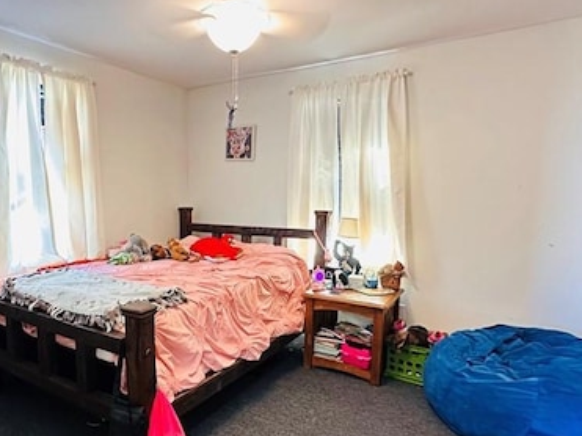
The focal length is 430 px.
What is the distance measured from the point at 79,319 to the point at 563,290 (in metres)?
3.09

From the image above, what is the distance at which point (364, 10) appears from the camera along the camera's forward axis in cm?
276

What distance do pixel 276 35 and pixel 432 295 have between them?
2295 mm

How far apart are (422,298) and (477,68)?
1.75m

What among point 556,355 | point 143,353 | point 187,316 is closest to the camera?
point 143,353

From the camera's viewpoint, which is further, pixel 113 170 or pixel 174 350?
pixel 113 170

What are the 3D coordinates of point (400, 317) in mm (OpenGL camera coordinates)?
(858, -821, -3628)

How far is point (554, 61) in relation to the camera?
315 centimetres

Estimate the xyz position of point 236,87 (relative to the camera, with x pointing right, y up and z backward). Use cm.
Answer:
(-57, 128, -419)

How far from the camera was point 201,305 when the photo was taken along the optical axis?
2.28 meters

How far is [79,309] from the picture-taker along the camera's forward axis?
78.8 inches

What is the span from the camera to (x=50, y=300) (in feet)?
7.00

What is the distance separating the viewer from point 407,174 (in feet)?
11.6

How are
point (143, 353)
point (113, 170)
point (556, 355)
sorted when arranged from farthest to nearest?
point (113, 170)
point (556, 355)
point (143, 353)

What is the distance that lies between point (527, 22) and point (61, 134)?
3300 mm

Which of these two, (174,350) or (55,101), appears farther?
(55,101)

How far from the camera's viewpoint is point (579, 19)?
3072mm

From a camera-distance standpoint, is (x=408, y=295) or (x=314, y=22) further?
(x=408, y=295)

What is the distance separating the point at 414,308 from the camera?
3.59 meters

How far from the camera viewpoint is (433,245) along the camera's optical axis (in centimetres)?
352

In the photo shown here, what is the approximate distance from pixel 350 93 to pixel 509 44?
3.57ft

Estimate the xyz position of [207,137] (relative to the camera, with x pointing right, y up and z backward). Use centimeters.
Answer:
(-89, 84, -437)

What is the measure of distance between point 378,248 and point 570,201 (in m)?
1.26
